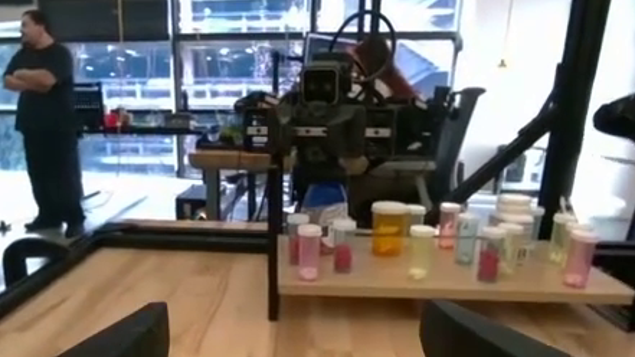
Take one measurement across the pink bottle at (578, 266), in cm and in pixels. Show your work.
True size ≈ 6.6 cm
Endpoints: (574, 287), (585, 231)
Size in the image = √((585 - 574)² + (287 - 231)²) = 57 px
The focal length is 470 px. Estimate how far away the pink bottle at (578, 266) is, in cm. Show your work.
Distance = focal length × true size / size in the image = 470 × 6.6 / 57 = 54.4 cm
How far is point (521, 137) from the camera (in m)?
0.680
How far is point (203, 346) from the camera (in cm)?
49.1
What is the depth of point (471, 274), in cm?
55.9
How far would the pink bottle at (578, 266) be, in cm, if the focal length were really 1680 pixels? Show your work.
Distance = focal length × true size / size in the image = 1680 × 6.6 / 57 = 194.5 cm
